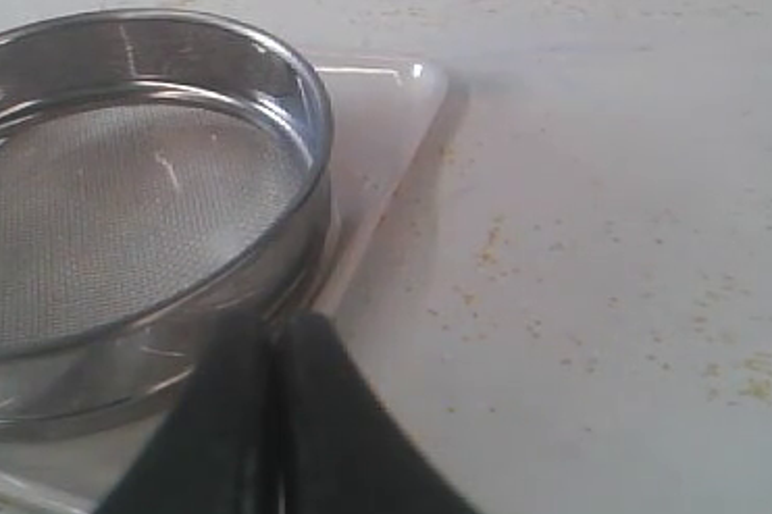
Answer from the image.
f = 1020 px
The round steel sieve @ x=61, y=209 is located 33 cm from the end effector's fingertips.
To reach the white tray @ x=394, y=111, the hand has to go right.
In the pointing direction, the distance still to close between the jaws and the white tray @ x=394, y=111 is 33 cm.
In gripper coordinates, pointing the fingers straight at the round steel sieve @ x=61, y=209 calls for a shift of 8 cm to the left and 12 cm down.
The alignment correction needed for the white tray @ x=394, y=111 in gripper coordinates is 6 cm to the right and 8 cm down.
